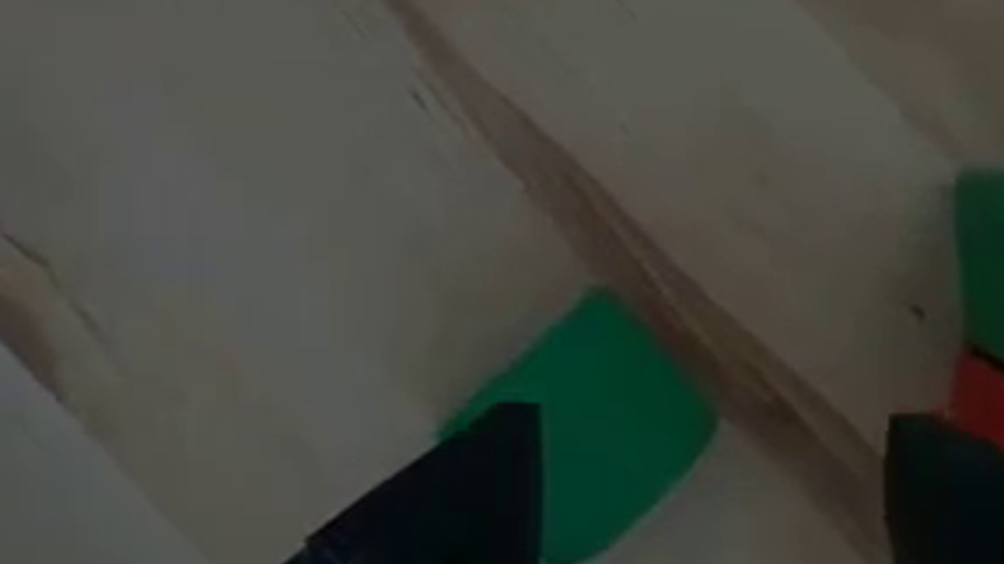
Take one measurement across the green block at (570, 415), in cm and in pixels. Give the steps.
Real size ≈ 3.1 cm
Endpoints: (518, 357), (651, 506)
Size in the image = √((651 - 518)² + (506 - 357)²) = 200 px
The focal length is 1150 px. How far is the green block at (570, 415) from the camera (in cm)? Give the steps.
Depth = focal length · real size / size in the image = 1150 · 3.1 / 200 = 17.8 cm
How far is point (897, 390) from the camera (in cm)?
19.2
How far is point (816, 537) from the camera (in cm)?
19.4
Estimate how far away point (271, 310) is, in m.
0.20
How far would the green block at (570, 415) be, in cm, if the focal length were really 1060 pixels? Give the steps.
Depth = focal length · real size / size in the image = 1060 · 3.1 / 200 = 16.4 cm
